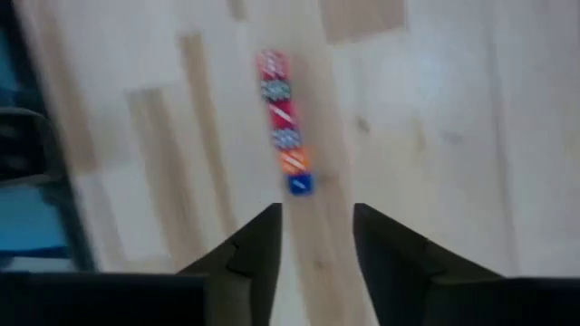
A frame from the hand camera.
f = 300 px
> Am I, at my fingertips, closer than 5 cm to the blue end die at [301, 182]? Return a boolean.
False
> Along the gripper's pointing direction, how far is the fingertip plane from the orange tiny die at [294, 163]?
6.5 cm.
